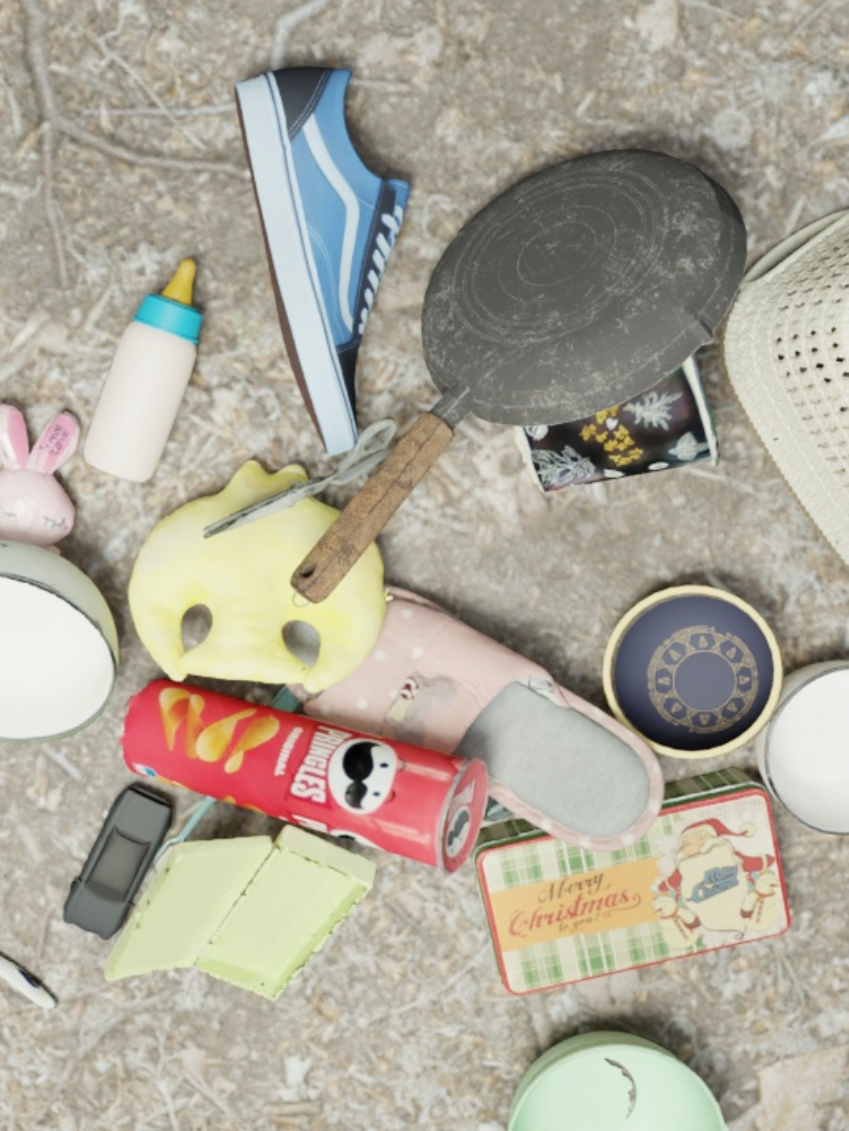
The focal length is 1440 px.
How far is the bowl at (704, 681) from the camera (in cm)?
95.6
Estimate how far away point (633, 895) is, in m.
0.970
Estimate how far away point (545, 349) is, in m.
0.831
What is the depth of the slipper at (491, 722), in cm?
93.7
